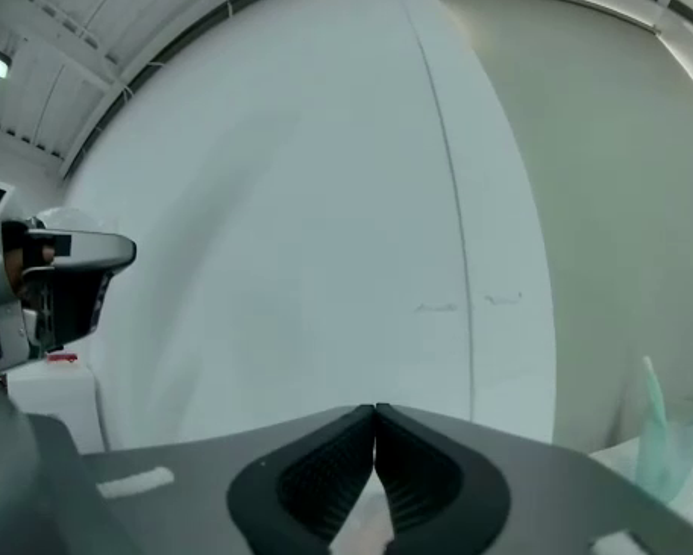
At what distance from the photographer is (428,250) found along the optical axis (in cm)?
24.7

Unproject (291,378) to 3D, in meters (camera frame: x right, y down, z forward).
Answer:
(-0.070, 0.125, 0.271)

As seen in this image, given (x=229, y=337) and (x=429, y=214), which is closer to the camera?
(x=429, y=214)

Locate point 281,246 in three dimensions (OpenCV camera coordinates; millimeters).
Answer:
(-90, -43, 314)

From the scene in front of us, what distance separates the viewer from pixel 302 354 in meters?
0.27

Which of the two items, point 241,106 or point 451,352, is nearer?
point 451,352

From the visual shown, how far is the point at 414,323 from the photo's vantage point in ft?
0.78

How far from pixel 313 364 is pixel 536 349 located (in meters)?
0.25

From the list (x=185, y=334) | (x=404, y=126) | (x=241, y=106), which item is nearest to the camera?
(x=404, y=126)

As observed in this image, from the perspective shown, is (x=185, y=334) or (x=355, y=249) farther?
(x=185, y=334)

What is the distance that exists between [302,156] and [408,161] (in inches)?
6.48

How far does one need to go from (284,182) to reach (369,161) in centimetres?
13.2

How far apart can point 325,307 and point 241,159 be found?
32.2 centimetres

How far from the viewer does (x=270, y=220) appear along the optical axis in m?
0.33

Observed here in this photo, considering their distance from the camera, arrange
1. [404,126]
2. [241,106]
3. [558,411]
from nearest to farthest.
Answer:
[558,411] < [404,126] < [241,106]

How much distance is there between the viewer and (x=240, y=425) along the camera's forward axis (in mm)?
287

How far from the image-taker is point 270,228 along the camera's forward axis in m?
0.33

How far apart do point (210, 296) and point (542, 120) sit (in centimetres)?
73.8

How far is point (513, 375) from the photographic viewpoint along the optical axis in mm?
189

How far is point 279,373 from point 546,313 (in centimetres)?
32.3

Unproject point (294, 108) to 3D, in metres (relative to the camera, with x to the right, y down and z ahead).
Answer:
(-0.102, -0.312, 0.374)

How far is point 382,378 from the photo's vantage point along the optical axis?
236 millimetres

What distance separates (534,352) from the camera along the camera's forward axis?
18.6cm
